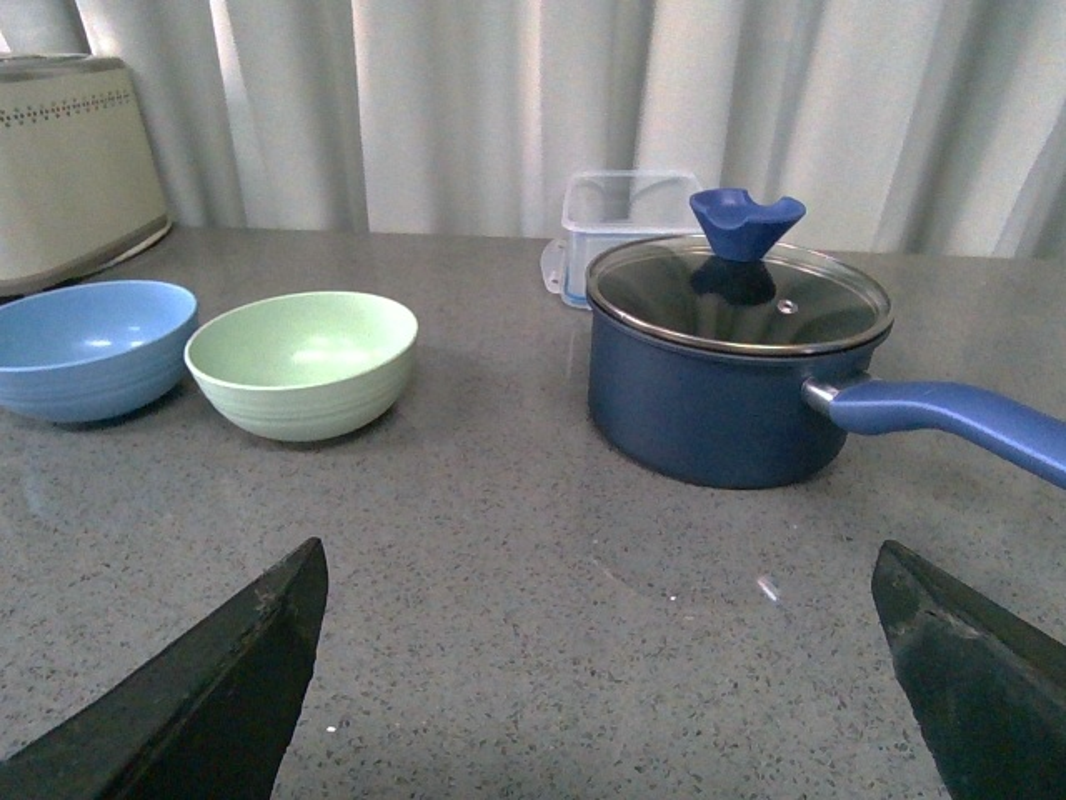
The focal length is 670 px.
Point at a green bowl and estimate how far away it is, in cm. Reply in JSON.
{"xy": [297, 367], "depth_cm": 45.5}
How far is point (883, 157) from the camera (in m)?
0.683
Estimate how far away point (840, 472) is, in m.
0.380
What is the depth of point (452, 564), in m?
0.315
